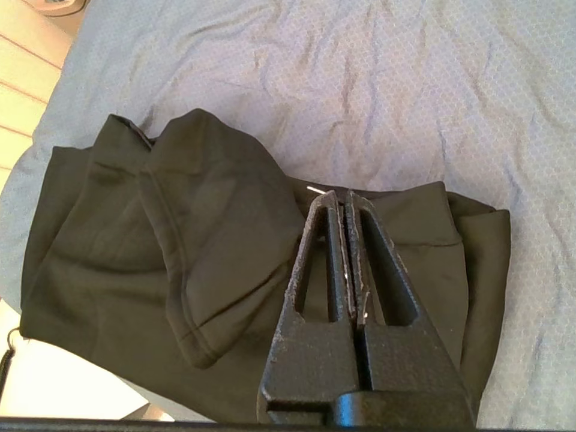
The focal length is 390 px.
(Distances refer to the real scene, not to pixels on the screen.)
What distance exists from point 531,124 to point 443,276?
0.612 feet

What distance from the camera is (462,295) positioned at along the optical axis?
0.339 m

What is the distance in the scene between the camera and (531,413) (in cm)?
33.6

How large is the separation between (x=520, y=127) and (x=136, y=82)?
50.6 centimetres

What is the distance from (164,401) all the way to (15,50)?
117.1cm

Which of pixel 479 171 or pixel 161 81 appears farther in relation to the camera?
pixel 161 81

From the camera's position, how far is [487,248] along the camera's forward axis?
13.57 inches

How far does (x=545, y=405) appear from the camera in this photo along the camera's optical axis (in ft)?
1.089

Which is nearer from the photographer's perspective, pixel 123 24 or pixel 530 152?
pixel 530 152

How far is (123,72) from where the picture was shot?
0.582 metres

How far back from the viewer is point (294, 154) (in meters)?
0.475

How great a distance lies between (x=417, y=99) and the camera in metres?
0.433

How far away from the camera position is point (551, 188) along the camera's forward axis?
0.368 m

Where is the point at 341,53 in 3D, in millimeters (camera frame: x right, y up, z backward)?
(67, 201, -477)

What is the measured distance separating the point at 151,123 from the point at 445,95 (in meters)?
0.387

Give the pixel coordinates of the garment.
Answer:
[162,251]

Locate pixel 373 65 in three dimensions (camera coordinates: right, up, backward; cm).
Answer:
(10.4, 18.2, -46.1)
